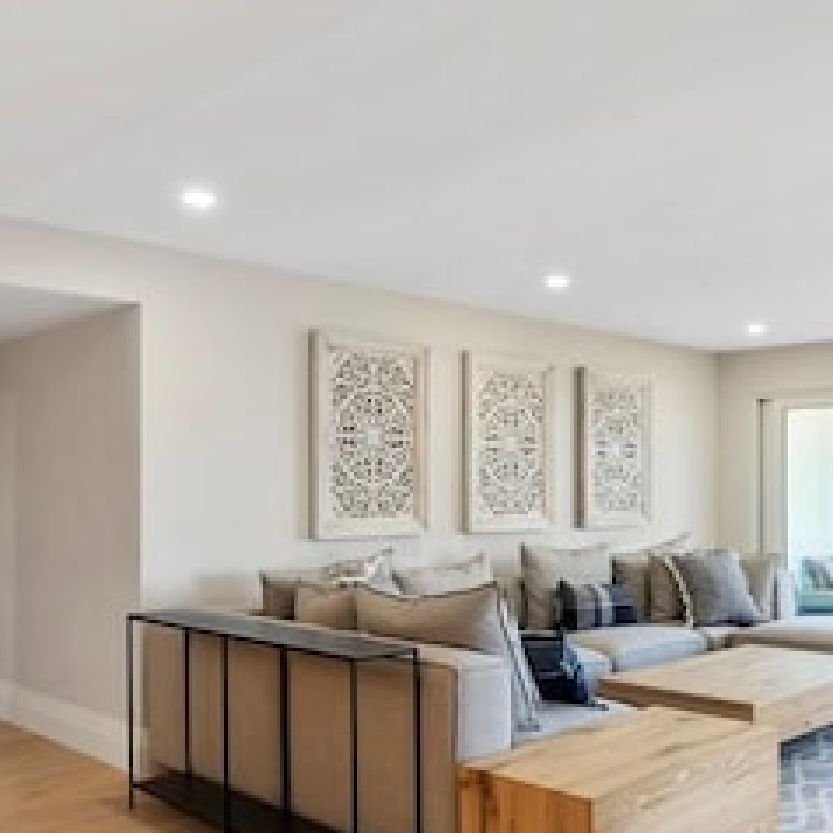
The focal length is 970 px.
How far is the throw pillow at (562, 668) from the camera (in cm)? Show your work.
Edge pixels: (542, 631), (573, 704)
Real size: about 31.8 cm
Size in the image = sqrt((573 - 542)^2 + (704 - 631)^2) = 79 px
Distance from the camera = focal length * real size / size in the image = 970 * 31.8 / 79 = 390.5 cm
